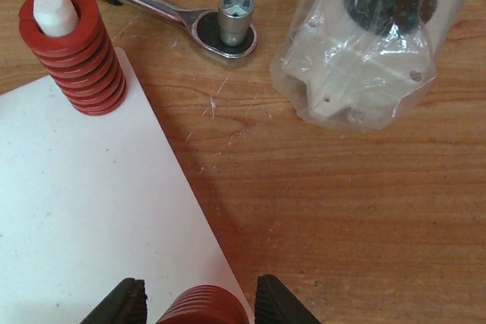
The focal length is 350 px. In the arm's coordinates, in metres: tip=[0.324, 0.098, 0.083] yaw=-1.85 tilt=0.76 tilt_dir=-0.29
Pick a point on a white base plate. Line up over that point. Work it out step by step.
White base plate: pixel (61, 202)
Going straight down, the gripper lands at: (201, 292)
Error right in the picture ~ -0.065 m
Error up in the picture ~ 0.038 m
Picture right, in the arm's axes = (cos(yaw), sin(yaw)) = (cos(-1.85), sin(-1.85)) = (-0.276, -0.961)
Picture up, in the arm's axes = (-sin(yaw), cos(yaw)) = (0.961, -0.276)
Move = error right * picture right + error up * picture up = -0.065 * (-0.276, -0.961) + 0.038 * (0.961, -0.276) = (0.054, 0.052) m
Target = tip + move = (0.324, 0.098) + (0.054, 0.052) = (0.378, 0.150) m
Length of the move = sqrt(0.054**2 + 0.052**2) = 0.075 m
Already lined up (within 0.02 m)? 0.075 >= 0.02, so no
